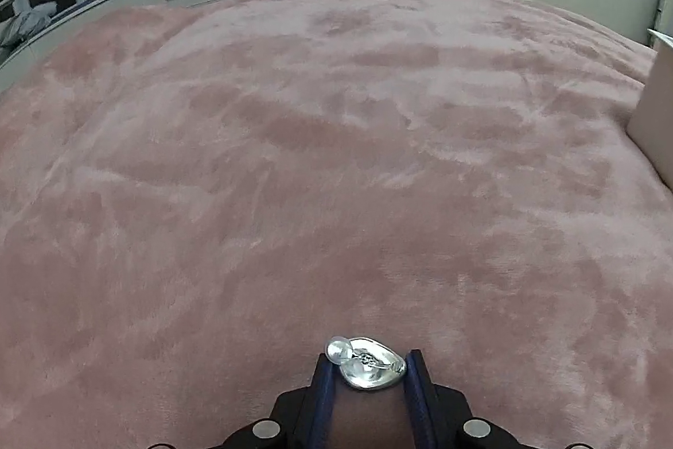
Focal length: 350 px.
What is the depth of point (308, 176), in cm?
17.3
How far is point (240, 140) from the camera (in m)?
0.186
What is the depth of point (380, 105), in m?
0.209
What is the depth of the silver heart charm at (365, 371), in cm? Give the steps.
Actual size: about 1.9 cm
Endpoints: (365, 390), (367, 338)
Apparent size = sqrt((367 - 365)^2 + (390 - 338)^2) = 52 px
Depth = focal length * actual size / apparent size = 350 * 1.9 / 52 = 12.8 cm
